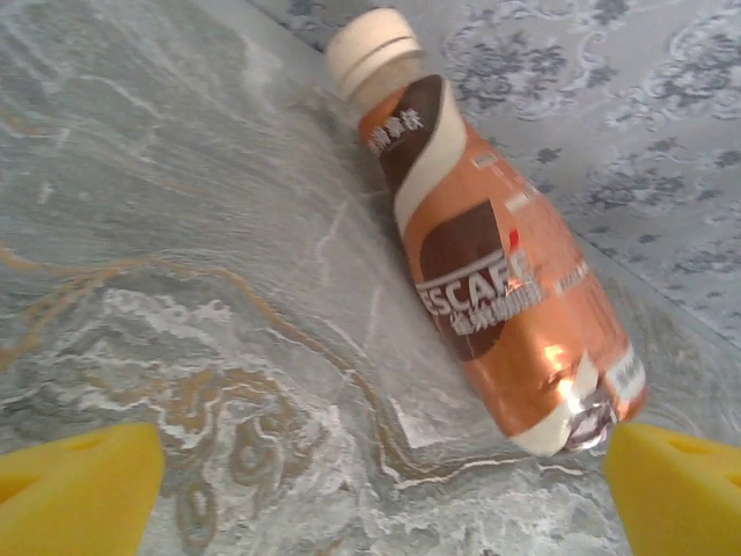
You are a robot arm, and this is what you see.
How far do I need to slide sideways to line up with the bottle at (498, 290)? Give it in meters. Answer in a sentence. In the left-right direction, the bottle at (498, 290) is displaced from the claw by 0.037 meters right.
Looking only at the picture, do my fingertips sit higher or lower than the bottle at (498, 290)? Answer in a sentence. The fingertips are lower in the picture.
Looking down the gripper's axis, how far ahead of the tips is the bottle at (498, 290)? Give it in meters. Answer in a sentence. Measured along the approach axis, the fingertips are short of the bottle at (498, 290) by 0.062 meters.
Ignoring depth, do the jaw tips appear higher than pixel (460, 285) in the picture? No.
